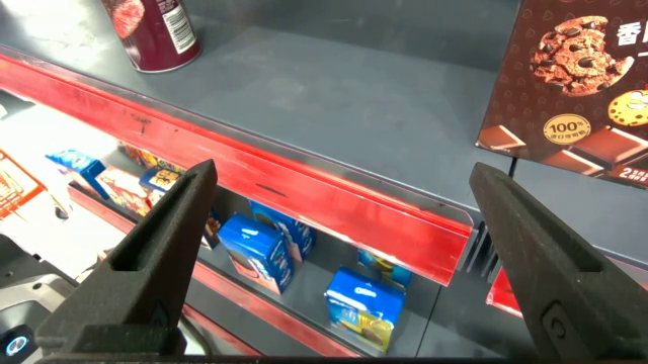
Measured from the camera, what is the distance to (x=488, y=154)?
0.669ft

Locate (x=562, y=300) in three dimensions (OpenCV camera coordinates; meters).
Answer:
(0.055, 0.027, 0.075)

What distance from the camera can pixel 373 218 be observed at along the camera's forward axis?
0.204m

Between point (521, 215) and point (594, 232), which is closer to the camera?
point (521, 215)

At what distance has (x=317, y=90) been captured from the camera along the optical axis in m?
0.263

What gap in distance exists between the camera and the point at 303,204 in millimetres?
229

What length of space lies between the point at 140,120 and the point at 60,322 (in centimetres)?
25.4

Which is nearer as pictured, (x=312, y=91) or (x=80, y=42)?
(x=312, y=91)

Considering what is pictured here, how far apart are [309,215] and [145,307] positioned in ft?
0.536

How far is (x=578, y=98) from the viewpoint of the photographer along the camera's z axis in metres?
0.161

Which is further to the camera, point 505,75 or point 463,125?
point 463,125

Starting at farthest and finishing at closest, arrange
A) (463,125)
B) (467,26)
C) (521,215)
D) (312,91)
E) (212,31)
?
(212,31) > (467,26) > (312,91) > (463,125) > (521,215)

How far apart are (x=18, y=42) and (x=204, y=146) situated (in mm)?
310

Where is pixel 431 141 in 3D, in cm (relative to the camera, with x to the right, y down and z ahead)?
(7.2, -2.7, 21.6)

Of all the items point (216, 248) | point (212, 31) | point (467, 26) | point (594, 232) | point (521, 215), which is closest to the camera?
point (521, 215)

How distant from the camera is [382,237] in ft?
0.678

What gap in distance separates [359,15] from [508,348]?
1.697ft

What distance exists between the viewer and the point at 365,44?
0.301m

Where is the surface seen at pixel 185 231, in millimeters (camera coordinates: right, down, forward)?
(-38, 14, 93)

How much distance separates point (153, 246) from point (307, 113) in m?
0.179

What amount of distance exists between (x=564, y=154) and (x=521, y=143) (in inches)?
0.87

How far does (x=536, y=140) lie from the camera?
18.6cm

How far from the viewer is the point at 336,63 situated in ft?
0.937
